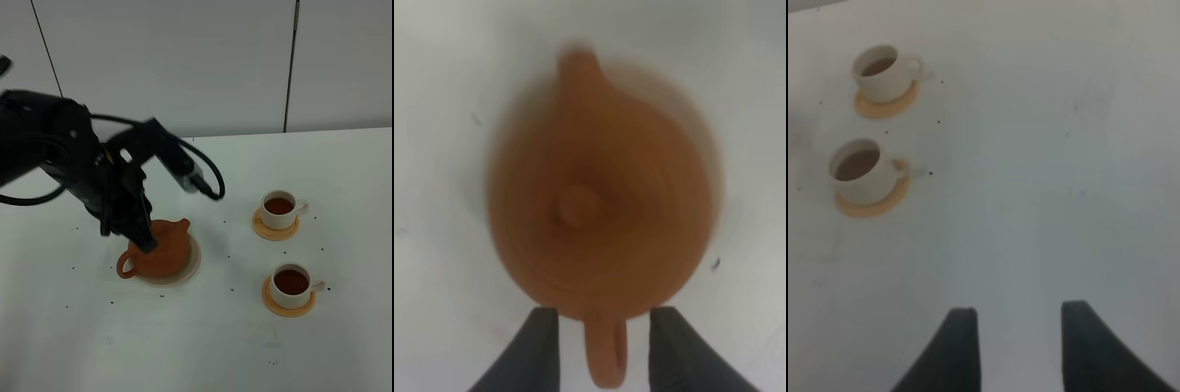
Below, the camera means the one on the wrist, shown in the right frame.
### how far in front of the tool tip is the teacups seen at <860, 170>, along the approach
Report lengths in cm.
37.3 centimeters.

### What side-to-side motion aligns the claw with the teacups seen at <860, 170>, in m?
Left 0.136 meters.

